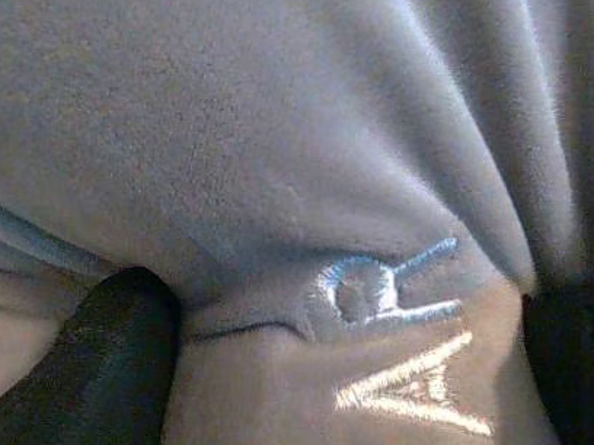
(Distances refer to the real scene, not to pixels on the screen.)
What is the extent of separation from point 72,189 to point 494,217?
0.057 meters

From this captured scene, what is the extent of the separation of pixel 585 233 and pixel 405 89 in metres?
0.038

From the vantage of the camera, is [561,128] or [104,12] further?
[561,128]

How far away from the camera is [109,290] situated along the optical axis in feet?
0.264

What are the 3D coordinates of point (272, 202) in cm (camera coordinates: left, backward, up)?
(0.3, -7.6, 0.2)

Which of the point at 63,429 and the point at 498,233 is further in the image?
the point at 498,233

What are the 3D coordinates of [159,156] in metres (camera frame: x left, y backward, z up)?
(0.016, -0.071, 0.008)

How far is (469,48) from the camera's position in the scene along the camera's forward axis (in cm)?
7.6

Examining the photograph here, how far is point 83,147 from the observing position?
6.9cm

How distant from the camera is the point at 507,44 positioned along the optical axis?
7.5 centimetres

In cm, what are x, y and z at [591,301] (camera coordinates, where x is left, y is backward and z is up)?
(-3.8, -7.5, -1.0)

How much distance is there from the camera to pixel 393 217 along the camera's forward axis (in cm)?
8.1

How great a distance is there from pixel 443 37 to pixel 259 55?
0.94 inches

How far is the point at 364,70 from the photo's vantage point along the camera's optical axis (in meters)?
0.072

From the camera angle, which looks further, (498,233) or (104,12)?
(498,233)

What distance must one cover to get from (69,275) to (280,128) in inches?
1.87

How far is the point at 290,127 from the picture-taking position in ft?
0.234

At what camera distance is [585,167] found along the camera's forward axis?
0.084 m

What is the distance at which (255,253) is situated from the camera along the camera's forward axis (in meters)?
0.080

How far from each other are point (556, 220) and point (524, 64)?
0.077 feet

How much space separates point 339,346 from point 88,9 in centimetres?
5.0
